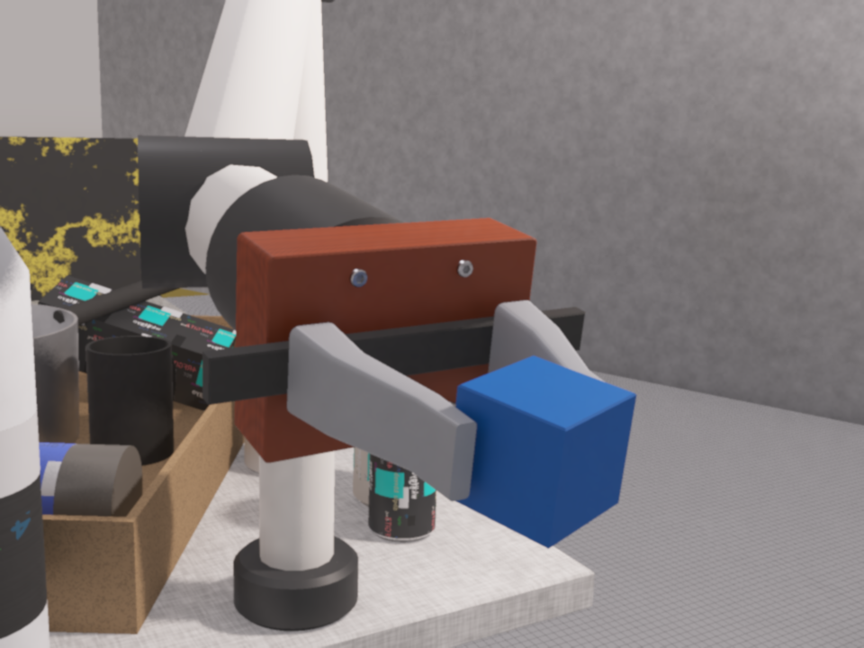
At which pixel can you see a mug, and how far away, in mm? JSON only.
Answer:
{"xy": [132, 394], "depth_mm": 864}

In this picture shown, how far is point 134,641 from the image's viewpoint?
1.966 ft

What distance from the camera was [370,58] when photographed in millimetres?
4537

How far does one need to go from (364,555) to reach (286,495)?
0.14 meters

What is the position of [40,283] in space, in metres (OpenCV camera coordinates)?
(-0.641, -0.066, 1.600)

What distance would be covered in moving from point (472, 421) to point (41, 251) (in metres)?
1.52

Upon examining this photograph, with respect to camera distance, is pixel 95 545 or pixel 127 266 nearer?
pixel 95 545

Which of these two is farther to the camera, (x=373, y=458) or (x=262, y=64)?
(x=373, y=458)

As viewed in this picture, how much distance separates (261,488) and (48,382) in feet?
1.16

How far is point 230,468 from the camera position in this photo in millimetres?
890

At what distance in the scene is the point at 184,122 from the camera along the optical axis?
5373 millimetres

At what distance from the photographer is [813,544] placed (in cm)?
246.5

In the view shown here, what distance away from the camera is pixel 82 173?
5.243ft

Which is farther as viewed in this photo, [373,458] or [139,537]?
[373,458]

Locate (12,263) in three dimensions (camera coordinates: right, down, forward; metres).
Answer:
(-0.218, -0.032, 0.506)

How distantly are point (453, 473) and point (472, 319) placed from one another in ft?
0.26

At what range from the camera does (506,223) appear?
4.23 metres

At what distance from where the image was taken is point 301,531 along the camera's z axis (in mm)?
617
